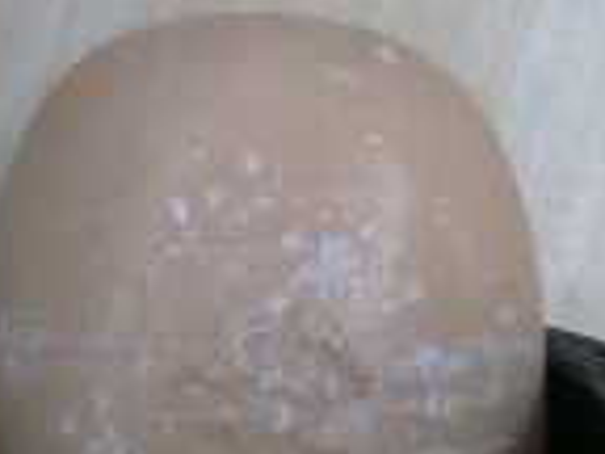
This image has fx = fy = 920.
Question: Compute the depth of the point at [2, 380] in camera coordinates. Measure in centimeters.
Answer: 7.6 centimeters.

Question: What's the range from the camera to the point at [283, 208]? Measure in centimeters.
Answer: 7.7 centimeters.

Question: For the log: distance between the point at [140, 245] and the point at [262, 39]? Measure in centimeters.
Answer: 2.4 centimeters.

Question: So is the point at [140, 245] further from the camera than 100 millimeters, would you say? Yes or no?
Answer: No.

